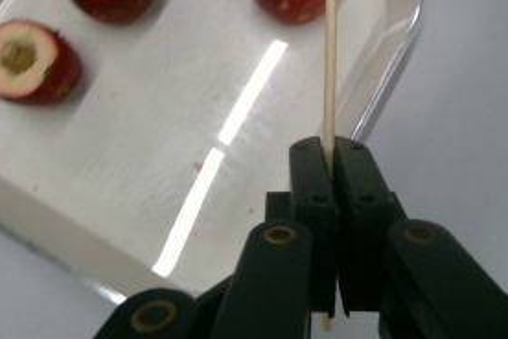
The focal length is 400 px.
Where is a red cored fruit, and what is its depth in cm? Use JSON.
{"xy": [30, 69], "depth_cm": 13.1}
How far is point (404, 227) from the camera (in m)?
0.072
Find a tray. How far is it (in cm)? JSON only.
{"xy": [124, 177], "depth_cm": 14.3}
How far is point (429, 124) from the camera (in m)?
0.146
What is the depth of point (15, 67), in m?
0.134
